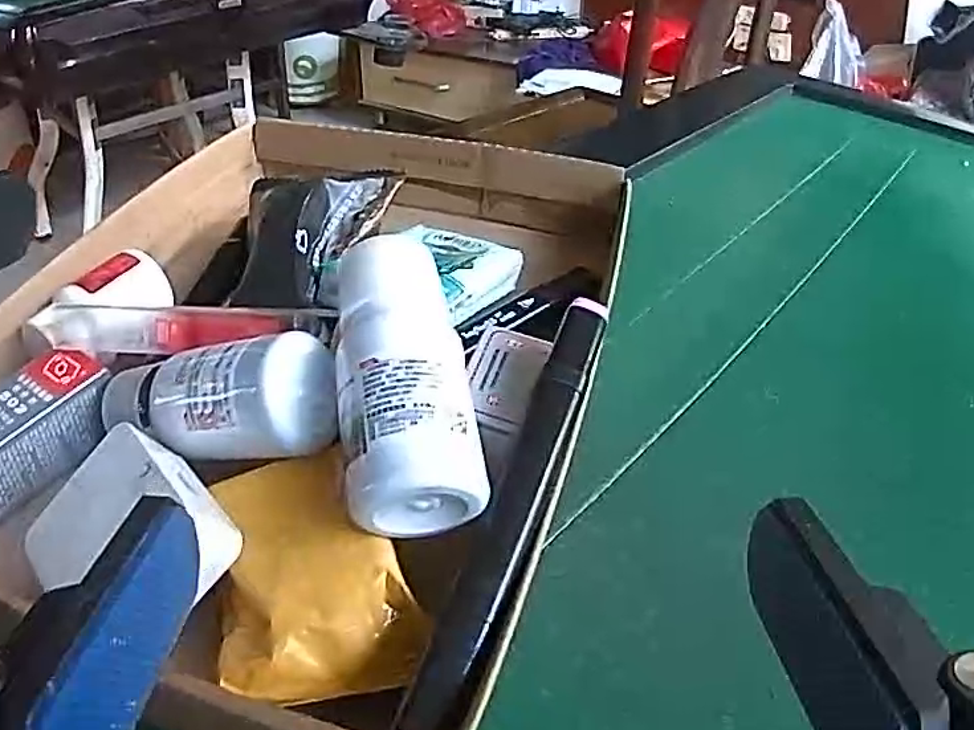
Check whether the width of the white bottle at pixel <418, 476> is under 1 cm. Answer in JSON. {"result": false}
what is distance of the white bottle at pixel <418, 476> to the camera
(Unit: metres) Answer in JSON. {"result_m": 0.175}
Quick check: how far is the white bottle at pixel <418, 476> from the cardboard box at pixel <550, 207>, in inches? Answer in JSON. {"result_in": 9.3}
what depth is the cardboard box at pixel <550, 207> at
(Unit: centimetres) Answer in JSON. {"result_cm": 39.3}
